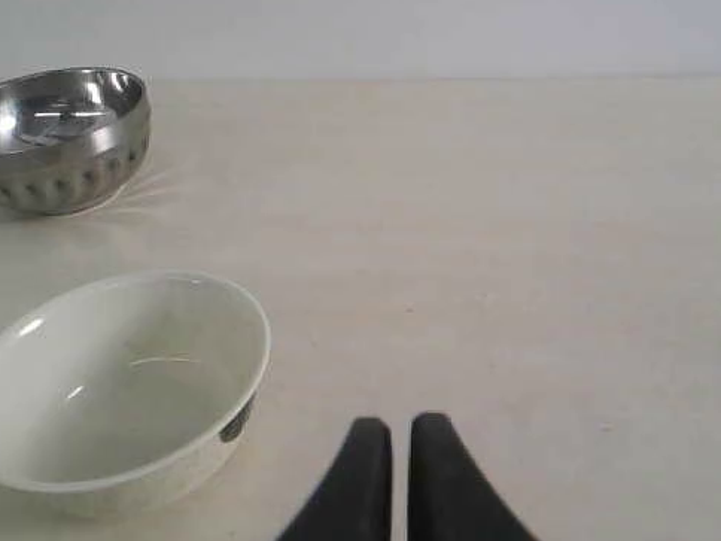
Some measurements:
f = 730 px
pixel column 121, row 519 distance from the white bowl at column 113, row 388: 7.2 centimetres
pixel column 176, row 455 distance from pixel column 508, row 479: 13.6 centimetres
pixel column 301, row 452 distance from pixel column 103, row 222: 25.4 centimetres
